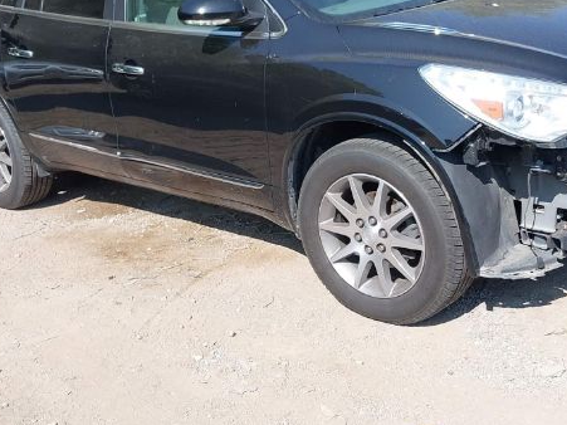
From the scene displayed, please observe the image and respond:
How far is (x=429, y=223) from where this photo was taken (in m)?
3.94

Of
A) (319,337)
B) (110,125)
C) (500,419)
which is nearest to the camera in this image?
(500,419)

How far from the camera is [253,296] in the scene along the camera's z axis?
4.73 m

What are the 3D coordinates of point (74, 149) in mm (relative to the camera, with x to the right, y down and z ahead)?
(-1243, -378, 5590)

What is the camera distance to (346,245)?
14.3 feet

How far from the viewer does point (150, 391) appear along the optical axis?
12.9ft

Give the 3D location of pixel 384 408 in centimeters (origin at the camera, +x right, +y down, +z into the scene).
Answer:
(39, 75, 367)

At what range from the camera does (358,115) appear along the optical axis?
13.4 feet

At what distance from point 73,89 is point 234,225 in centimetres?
126

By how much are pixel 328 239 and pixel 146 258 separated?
1400 millimetres

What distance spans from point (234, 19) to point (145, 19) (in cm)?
78

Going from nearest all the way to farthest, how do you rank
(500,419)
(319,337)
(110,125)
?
(500,419), (319,337), (110,125)

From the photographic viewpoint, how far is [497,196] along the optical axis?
3.90 m

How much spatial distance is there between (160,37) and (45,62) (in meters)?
1.03

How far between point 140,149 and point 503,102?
218 cm

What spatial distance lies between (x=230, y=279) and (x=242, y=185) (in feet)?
1.77

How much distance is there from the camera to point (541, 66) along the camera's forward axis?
3803 mm

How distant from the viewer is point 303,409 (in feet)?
12.2

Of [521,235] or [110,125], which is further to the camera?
[110,125]

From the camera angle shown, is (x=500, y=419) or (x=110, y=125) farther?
(x=110, y=125)

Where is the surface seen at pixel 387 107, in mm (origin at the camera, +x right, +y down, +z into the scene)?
(438, -441, 3954)

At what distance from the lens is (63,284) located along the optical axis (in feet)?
16.7

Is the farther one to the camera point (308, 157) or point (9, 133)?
point (9, 133)
